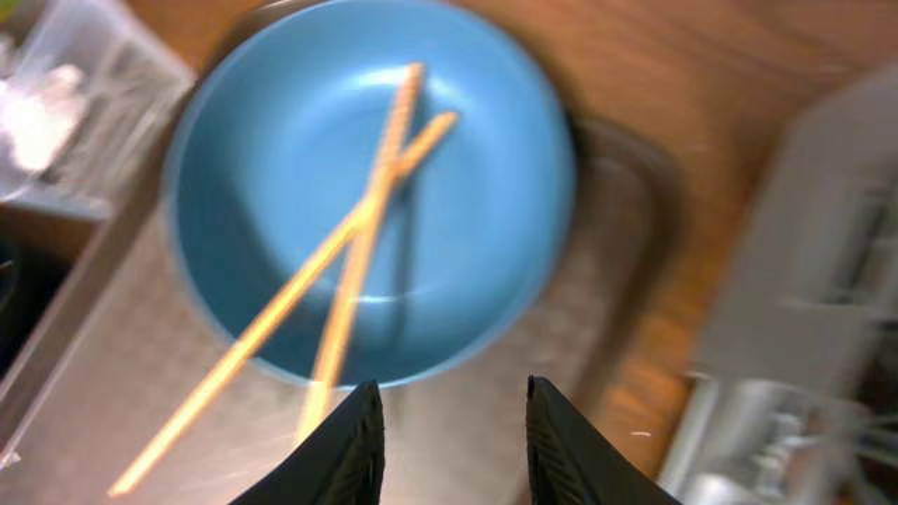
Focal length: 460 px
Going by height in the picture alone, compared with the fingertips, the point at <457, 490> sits lower.
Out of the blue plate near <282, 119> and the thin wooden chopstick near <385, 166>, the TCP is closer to the thin wooden chopstick.
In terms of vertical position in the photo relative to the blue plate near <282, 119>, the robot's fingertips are further down.
